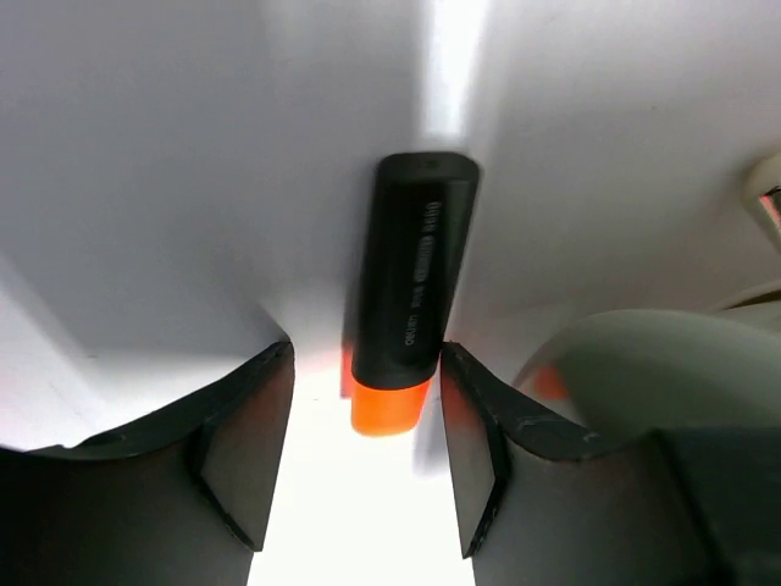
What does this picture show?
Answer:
A two-jawed gripper is positioned around a small black tube-like item with a bright orange end, against a pale surface.
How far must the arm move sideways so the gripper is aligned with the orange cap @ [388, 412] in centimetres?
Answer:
right by 0.8 cm
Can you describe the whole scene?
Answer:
Two dark gripper jaws reach in from the bottom of the view, on either side of a slim black item with pale printing and an orange end. The background is a plain, pale grey-white surface with bright glare. At the right are a smooth, rounded pale greenish object and part of another light-coloured item at the edge of the view.
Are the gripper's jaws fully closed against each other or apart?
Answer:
Apart
